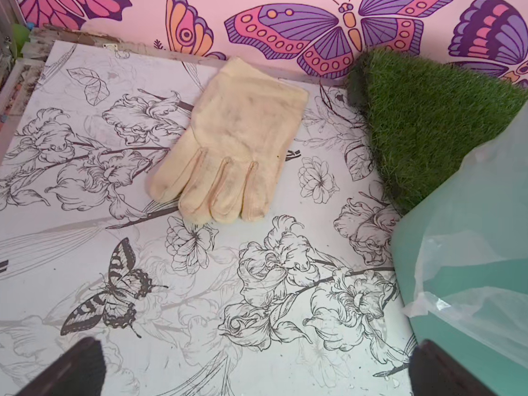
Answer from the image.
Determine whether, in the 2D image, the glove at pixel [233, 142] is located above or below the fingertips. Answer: above
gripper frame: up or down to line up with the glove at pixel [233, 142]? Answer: down
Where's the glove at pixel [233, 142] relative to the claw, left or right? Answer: left
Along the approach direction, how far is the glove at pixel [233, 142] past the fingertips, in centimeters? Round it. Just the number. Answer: 31
